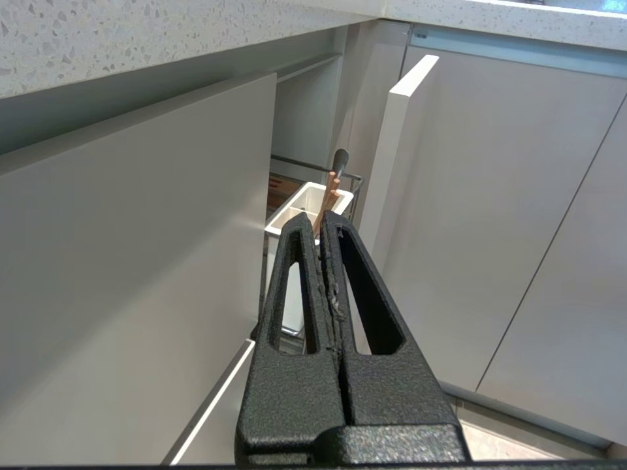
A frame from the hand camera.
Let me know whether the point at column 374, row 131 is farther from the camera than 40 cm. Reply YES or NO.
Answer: YES
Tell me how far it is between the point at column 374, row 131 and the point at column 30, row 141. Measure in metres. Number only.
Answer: 0.634
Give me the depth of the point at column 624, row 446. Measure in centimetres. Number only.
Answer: 88.6
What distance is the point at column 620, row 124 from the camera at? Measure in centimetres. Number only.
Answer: 63.1
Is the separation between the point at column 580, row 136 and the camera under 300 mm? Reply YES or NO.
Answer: NO
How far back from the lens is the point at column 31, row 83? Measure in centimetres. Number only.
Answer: 14.0
